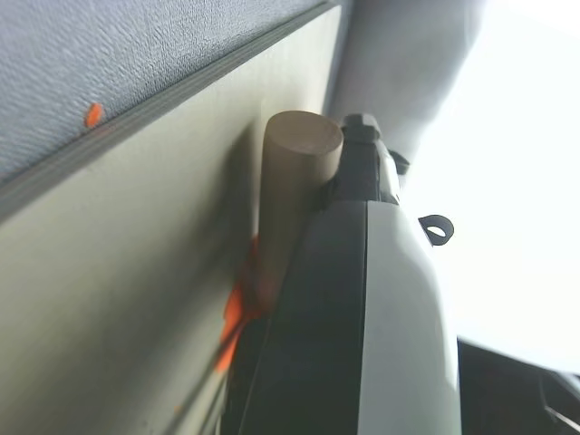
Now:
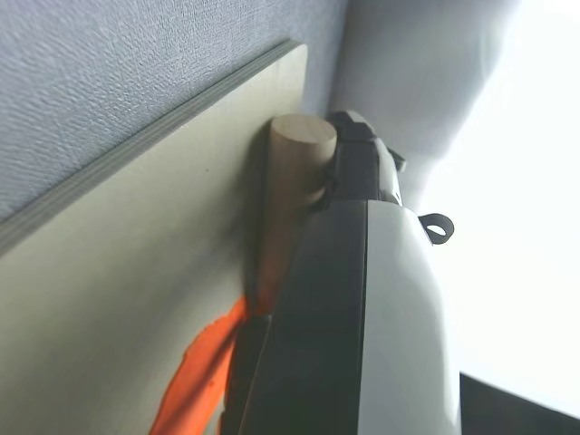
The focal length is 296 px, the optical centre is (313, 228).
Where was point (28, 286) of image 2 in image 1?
[230, 102]
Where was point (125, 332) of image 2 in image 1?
[241, 184]
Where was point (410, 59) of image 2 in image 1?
[408, 33]
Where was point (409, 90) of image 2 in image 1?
[406, 60]
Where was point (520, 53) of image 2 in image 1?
[495, 29]
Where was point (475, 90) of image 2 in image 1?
[460, 59]
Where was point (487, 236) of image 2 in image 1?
[470, 193]
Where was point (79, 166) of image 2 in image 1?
[243, 43]
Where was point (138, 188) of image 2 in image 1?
[268, 68]
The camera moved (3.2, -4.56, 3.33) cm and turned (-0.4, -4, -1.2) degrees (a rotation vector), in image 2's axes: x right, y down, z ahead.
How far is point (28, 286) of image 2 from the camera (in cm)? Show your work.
Same point in image 1: (230, 102)
Lens distortion: too large to triangulate
Estimated depth ≈ 4.8 cm
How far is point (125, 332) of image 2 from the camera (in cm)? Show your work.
Same point in image 1: (241, 184)
Lens distortion: small
Corrected for the turn = (241, 184) rotated by (0.4, 4, 1.2) degrees = (263, 181)
Parallax in y = 181 - 332 = -151 px
Pixels from centre = 181 - 228 = -47 px
Depth = (focal length * move down - pixels from centre * move ahead) / parallax = (296 * (-4.56) - (-47) * 3.33) / (-151) = (-1349.76 - (-156.51)) / (-151) = -1193.25 / (-151) = 7.9 cm
